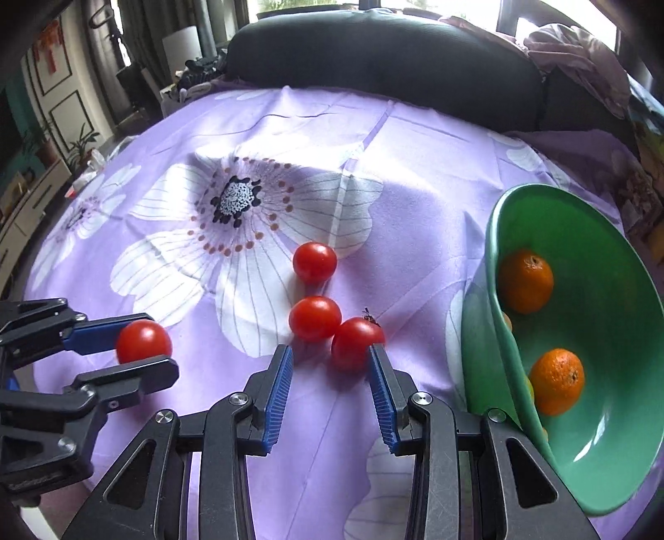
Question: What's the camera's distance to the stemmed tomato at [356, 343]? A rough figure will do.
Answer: The picture puts the stemmed tomato at [356, 343] at a depth of 13 centimetres.

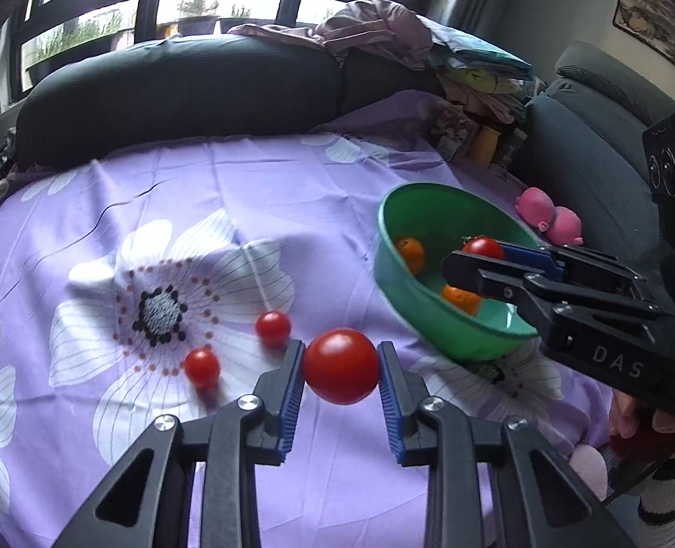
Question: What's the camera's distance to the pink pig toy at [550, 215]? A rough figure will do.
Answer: The picture puts the pink pig toy at [550, 215] at a depth of 48 centimetres.

